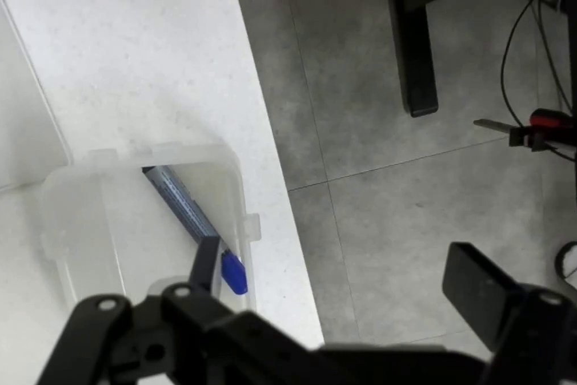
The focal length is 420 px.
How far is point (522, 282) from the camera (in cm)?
131.2
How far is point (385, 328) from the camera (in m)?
1.371
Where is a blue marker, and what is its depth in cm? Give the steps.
Pixel: (164, 181)
Edge pixels: (154, 166), (247, 290)
Apparent size = √((247 - 154)² + (290 - 166)²) = 155 px
Actual size ≈ 12.0 cm
Depth = focal length · actual size / apparent size = 420 · 12.0 / 155 = 32.5 cm
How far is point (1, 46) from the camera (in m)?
0.291
